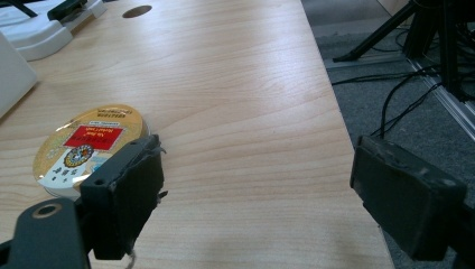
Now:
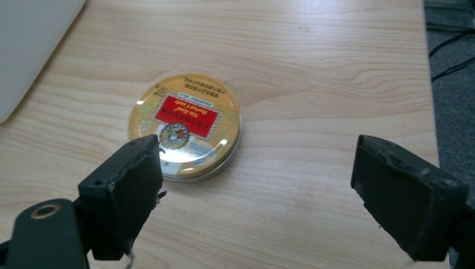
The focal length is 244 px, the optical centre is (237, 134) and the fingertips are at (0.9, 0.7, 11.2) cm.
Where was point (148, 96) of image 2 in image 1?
[61, 130]
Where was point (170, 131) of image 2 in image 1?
[76, 152]
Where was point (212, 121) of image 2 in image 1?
[116, 136]
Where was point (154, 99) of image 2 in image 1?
[66, 131]
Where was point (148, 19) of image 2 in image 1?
[87, 86]
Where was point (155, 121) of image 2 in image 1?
[62, 148]
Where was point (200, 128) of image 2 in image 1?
[104, 143]
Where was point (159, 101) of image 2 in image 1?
[71, 131]
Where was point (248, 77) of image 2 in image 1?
[167, 107]
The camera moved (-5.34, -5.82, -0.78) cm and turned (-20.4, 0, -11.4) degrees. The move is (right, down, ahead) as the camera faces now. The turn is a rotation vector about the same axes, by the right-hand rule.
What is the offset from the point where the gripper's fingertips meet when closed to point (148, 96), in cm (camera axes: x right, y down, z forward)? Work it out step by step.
In image 1: (61, 130)
Lens distortion: small
With the camera's turn undone = (61, 130) rotated by (20.4, 0, 11.4) degrees = (57, -1)
Disparity in y = -1 - 96 = -97 px
Pixels from centre = -1 - 134 = -135 px
Depth = (focal length * move down - pixels from centre * move ahead) / disparity = (244 * (-5.82) - (-135) * (-0.78)) / (-97) = (-1420.08 - 105.3) / (-97) = -1525.38 / (-97) = 15.7 cm
Right of the camera = (x - centre x) * depth / focal length = (148 - 237) * 15.7 / 244 = -5.7 cm
Down from the camera = (y - centre y) * depth / focal length = (96 - 134) * 15.7 / 244 = -2.4 cm
From the fingertips = (right, down, depth) - fingertips = (-5.7, -2.4, 15.7) - (0.9, 0.7, 11.2) = (-6.6, -3.1, 4.5) cm
Between the fingers? no
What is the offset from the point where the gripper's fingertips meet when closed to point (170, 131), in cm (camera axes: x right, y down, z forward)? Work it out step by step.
In image 1: (76, 152)
Lens distortion: small
With the camera's turn undone = (76, 152) rotated by (20.4, 0, 11.4) degrees = (74, 29)
Disparity in y = 29 - 131 = -102 px
Pixels from centre = 29 - 134 = -105 px
Depth = (focal length * move down - pixels from centre * move ahead) / disparity = (244 * (-5.82) - (-105) * (-0.78)) / (-102) = (-1420.08 - 81.9) / (-102) = -1501.98 / (-102) = 14.7 cm
Right of the camera = (x - centre x) * depth / focal length = (170 - 237) * 14.7 / 244 = -4.0 cm
Down from the camera = (y - centre y) * depth / focal length = (131 - 134) * 14.7 / 244 = -0.2 cm
From the fingertips = (right, down, depth) - fingertips = (-4.0, -0.2, 14.7) - (0.9, 0.7, 11.2) = (-4.9, -0.9, 3.5) cm
Between the fingers? no
